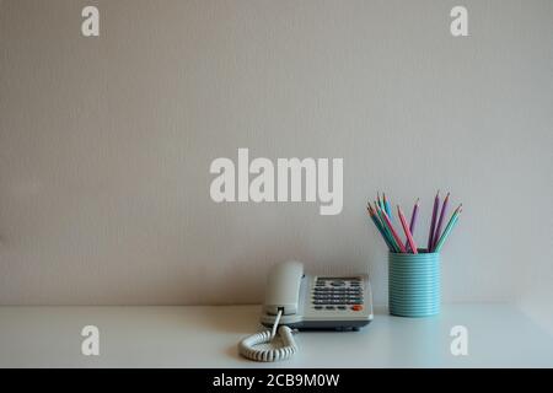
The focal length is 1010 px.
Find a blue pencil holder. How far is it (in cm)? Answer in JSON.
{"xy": [414, 284], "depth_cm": 163.2}
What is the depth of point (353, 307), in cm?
155.2
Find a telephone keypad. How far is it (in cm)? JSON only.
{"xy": [337, 294], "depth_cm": 160.2}
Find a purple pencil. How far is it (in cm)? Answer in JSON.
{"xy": [433, 222], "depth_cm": 167.0}
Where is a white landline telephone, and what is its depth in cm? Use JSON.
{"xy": [306, 308], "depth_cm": 156.1}
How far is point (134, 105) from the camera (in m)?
1.75
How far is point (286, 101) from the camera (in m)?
1.75
